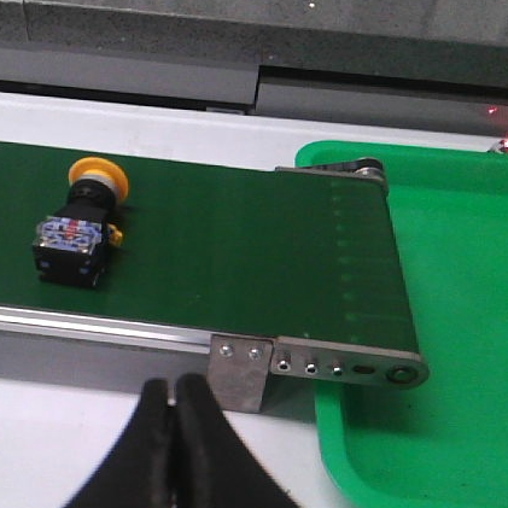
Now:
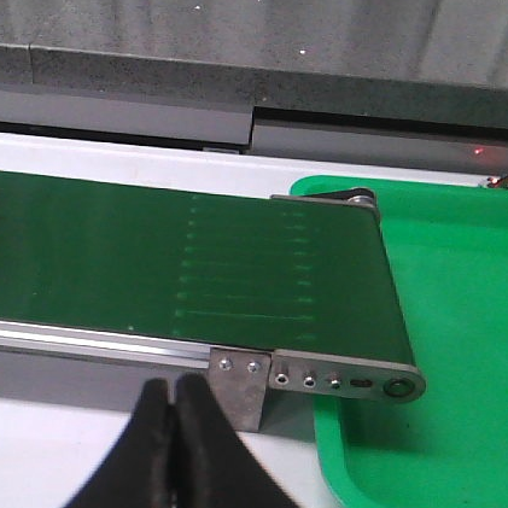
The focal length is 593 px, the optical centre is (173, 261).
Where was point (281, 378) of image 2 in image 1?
[283, 365]
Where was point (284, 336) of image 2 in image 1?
[286, 321]
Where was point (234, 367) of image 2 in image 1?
[236, 353]
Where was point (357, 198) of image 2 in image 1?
[365, 170]
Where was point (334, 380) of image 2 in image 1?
[337, 367]
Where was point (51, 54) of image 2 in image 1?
[46, 9]
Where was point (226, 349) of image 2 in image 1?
[227, 336]
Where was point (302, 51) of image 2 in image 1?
[311, 4]
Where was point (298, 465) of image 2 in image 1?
[298, 447]
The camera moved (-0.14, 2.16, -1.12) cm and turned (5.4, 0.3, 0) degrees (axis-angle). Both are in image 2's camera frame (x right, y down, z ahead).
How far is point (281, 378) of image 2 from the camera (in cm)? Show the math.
Same point in image 1: (283, 365)
Lens distortion: small
Corrected for the turn = (283, 365) rotated by (-5.4, -0.3, 0) degrees = (282, 424)
Disparity in y = 424 - 378 = 46 px
Pixels from centre = 424 - 261 = 163 px
Depth = (focal length × move down - pixels from centre × move ahead) / disparity = (593 × 2.16 - 163 × (-1.12)) / 46 = (1280.88 - (-182.56)) / 46 = 1463.44 / 46 = 31.8 cm
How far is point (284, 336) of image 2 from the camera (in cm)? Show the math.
Same point in image 1: (286, 321)
Lens distortion: small
Corrected for the turn = (286, 321) rotated by (-5.4, -0.3, 0) degrees = (284, 378)
Disparity in y = 378 - 336 = 42 px
Pixels from centre = 378 - 261 = 117 px
Depth = (focal length × move down - pixels from centre × move ahead) / disparity = (593 × 2.16 - 117 × (-1.12)) / 42 = (1280.88 - (-131.04)) / 42 = 1411.92 / 42 = 33.6 cm
